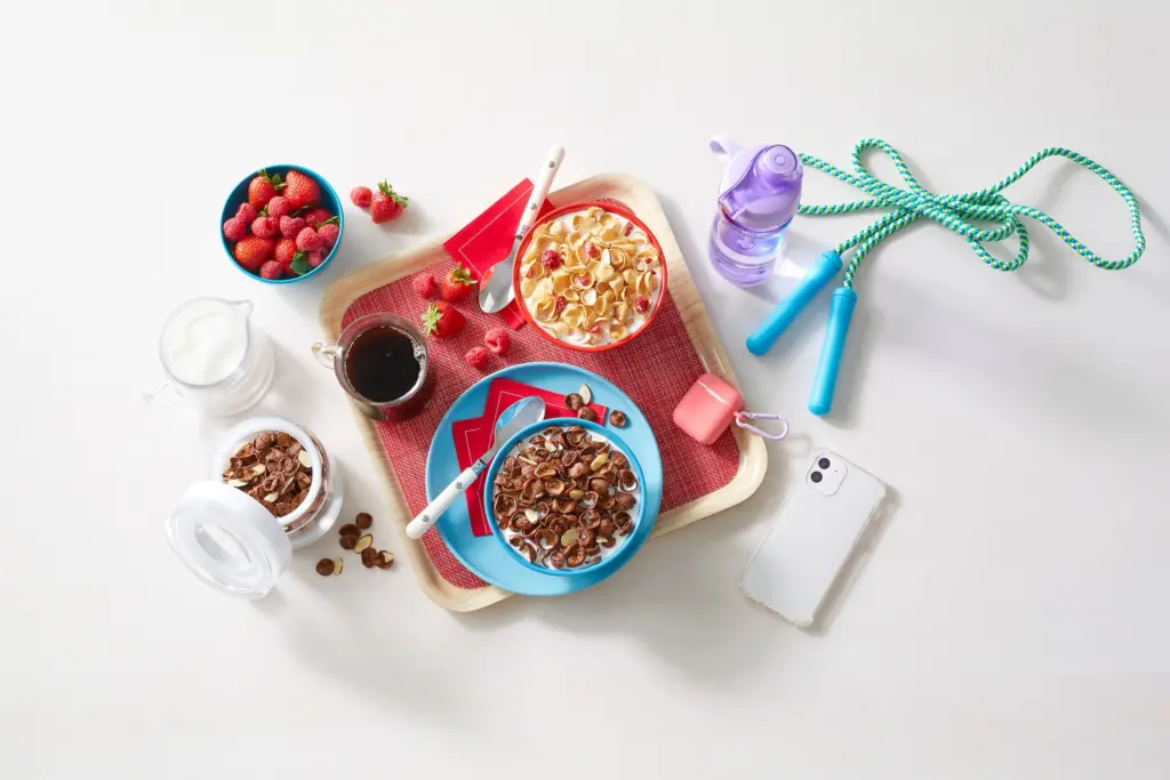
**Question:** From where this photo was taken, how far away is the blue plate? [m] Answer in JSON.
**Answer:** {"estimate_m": 0.963}

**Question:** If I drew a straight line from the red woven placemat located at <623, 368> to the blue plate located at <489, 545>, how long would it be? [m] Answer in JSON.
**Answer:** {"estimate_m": 0.204}

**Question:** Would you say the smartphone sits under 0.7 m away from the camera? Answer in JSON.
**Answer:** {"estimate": false}

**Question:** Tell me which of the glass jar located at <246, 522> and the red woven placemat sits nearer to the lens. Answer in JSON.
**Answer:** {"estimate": "glass jar"}

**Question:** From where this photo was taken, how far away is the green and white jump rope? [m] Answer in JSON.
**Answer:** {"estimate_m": 1.004}

